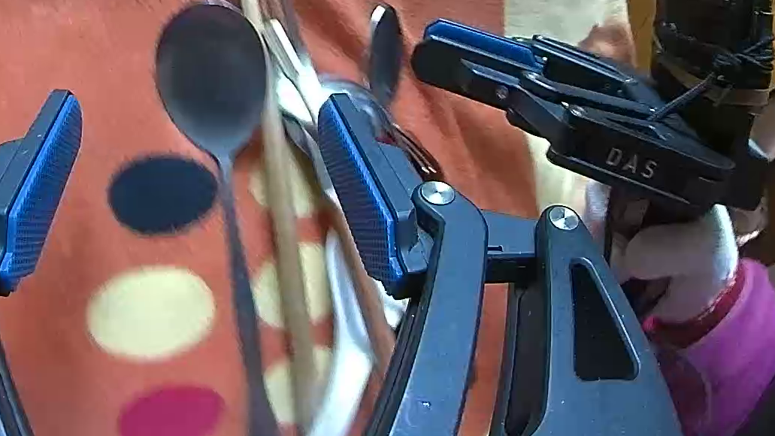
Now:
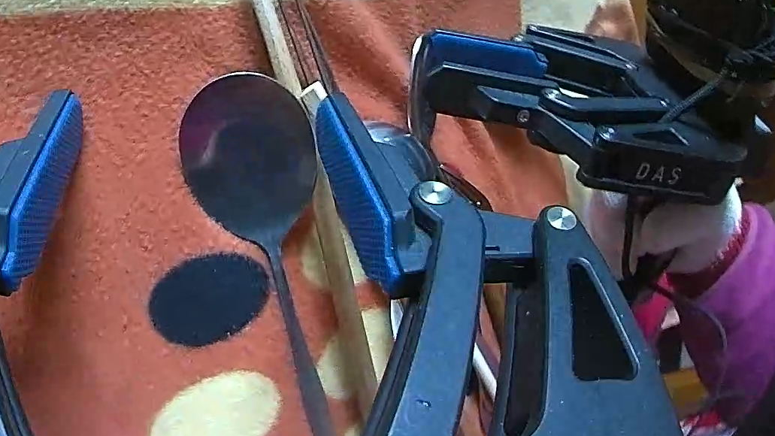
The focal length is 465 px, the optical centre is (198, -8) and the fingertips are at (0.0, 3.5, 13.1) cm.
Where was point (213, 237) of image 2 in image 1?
[174, 141]
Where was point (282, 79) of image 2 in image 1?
[248, 17]
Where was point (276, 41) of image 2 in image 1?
out of view
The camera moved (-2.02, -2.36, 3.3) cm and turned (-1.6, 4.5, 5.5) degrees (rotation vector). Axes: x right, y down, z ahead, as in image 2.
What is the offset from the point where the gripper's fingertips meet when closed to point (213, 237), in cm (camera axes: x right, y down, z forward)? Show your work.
In image 1: (174, 141)
Lens distortion: too large to triangulate
Depth by eye ≈ 12.1 cm
Right of the camera ≈ 0.5 cm
Down from the camera ≈ 7.1 cm
Offset = (right, down, depth) - fingertips = (0.5, 7.1, 12.1) - (0.0, 3.5, 13.1) = (0.5, 3.6, -1.0) cm
Between the fingers? no
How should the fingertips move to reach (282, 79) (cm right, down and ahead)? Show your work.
In image 1: (248, 17)
Lens distortion: small
Corrected for the turn = (248, 17) rotated by (1.6, -4.5, -5.5) degrees = (213, 1)
Parallax in y = 1 - 79 = -78 px
Pixels from centre = 1 - (-8) = 9 px
Depth = (focal length * move down - pixels from centre * move ahead) / parallax = (465 * (-2.36) - 9 * 3.3) / (-78) = (-1097.4 - 29.7) / (-78) = -1127.1 / (-78) = 14.4 cm
Right of the camera = (x - centre x) * depth / focal length = (282 - 198) * 14.4 / 465 = 2.6 cm
Down from the camera = (y - centre y) * depth / focal length = (79 - (-8)) * 14.4 / 465 = 2.7 cm
Offset = (right, down, depth) - fingertips = (2.6, 2.7, 14.4) - (0.0, 3.5, 13.1) = (2.6, -0.8, 1.3) cm
Between the fingers? no
